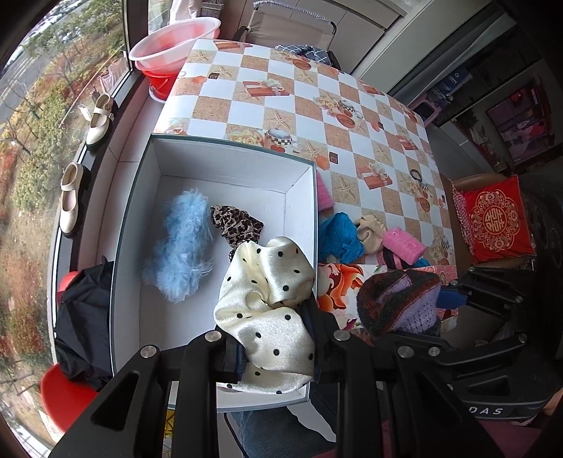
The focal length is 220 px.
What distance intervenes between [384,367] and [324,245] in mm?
268

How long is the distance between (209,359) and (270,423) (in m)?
0.435

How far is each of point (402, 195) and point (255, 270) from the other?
48.0 centimetres

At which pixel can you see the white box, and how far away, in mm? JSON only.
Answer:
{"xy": [225, 158], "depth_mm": 250}

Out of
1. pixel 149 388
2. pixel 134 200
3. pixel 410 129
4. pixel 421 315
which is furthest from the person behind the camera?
pixel 410 129

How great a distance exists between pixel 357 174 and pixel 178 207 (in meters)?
0.339

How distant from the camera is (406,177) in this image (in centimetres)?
46.5

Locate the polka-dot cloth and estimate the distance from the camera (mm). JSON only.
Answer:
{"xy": [267, 310], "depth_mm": 83}

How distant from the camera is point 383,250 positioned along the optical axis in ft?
1.173

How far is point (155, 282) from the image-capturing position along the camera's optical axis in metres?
0.222

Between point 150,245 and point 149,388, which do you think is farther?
point 150,245

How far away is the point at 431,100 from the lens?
1046 mm

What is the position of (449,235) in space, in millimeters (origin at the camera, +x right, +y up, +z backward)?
(515, 13, -490)

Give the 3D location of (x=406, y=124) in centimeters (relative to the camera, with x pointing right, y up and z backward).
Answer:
(42.2, 37.3, -53.3)

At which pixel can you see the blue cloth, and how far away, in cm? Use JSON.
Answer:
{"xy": [339, 237], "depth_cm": 32.9}

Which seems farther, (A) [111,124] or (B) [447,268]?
(A) [111,124]

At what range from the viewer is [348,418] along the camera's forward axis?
1.65 inches

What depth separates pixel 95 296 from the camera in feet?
1.129

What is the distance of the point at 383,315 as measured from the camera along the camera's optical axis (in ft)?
0.357

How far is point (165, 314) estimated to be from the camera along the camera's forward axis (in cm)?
24.7
